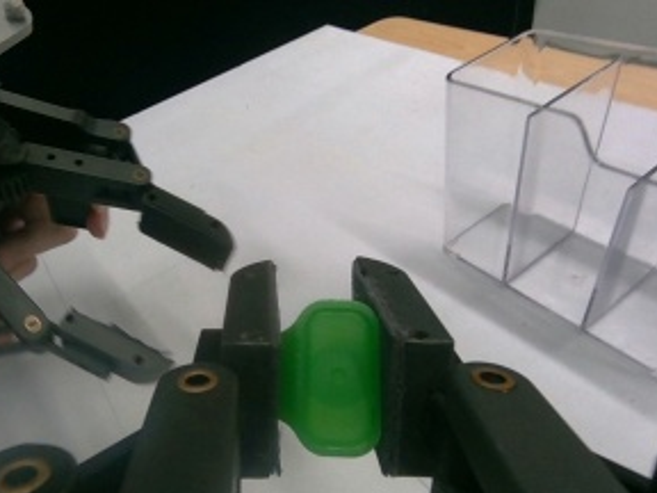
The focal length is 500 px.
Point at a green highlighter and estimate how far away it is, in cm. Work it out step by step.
Pixel: (329, 373)
Edges: (329, 302), (329, 455)
Apparent size = 455 − 302 = 153 px
True size ≈ 2.5 cm
Distance = focal length × true size / apparent size = 500 × 2.5 / 153 = 8.2 cm
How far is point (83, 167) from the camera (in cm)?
19.0
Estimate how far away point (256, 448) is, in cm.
7.9
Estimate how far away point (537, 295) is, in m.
0.239
